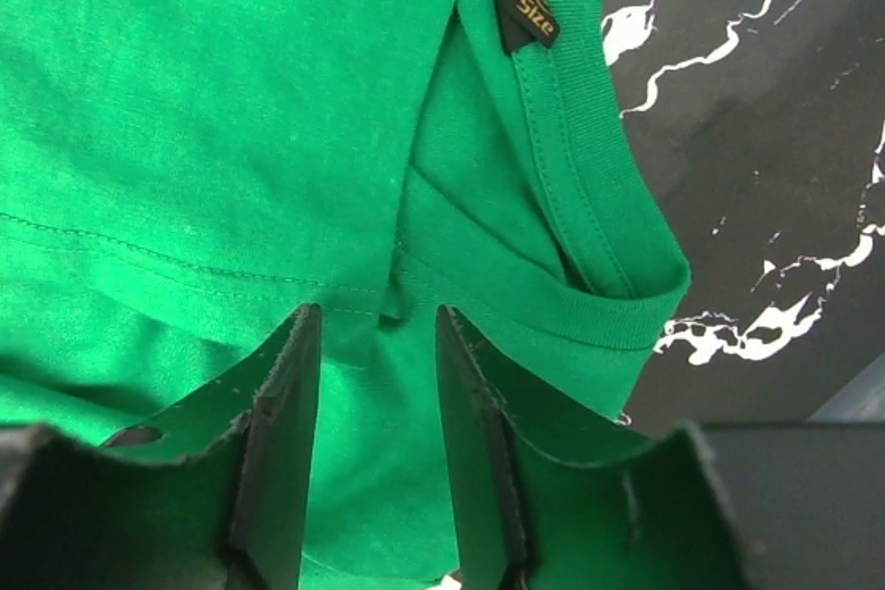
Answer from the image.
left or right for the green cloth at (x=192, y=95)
It's left for the green cloth at (x=192, y=95).
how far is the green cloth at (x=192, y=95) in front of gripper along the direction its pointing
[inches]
Roughly 1.3 inches.
